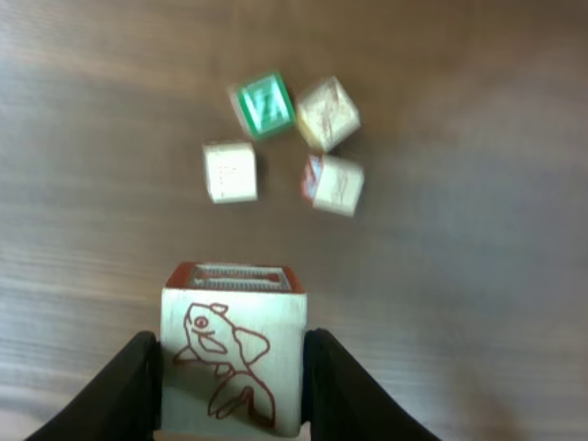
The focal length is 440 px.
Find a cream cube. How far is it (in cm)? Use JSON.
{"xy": [231, 304], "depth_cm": 8.7}
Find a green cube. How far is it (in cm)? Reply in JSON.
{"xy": [262, 102], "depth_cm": 27.2}
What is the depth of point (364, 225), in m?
0.33
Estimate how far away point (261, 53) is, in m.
0.30
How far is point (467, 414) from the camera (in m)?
0.38
